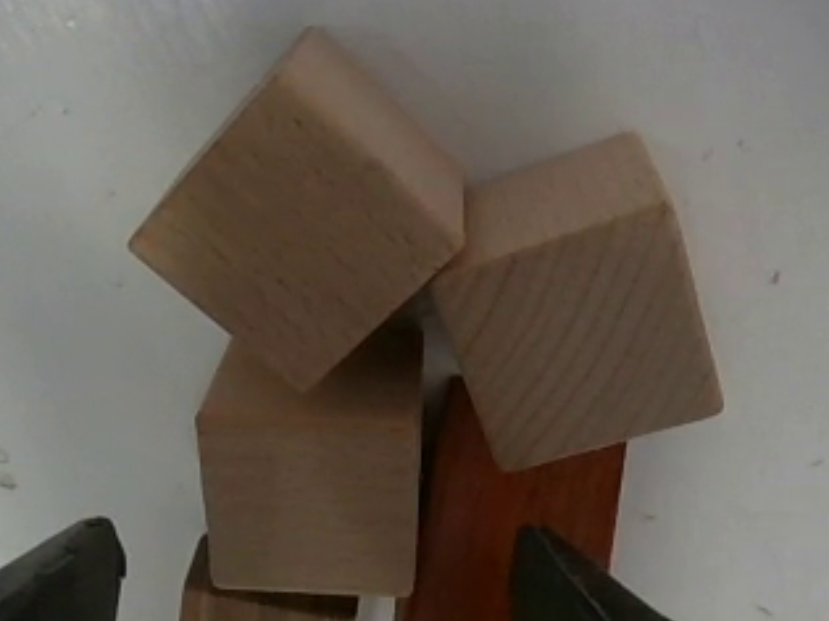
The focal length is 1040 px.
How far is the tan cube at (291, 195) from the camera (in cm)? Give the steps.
Actual span ≈ 2.9 cm
Edge pixels: (219, 134), (409, 296)
Span in pixels = √((409 − 219)² + (296 − 134)²) = 250 px
Depth = focal length × actual span ÷ span in pixels = 1040 × 2.9 ÷ 250 = 12.1 cm
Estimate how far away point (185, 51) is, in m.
0.142
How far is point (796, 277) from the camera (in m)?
0.150
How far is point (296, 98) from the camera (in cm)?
11.7
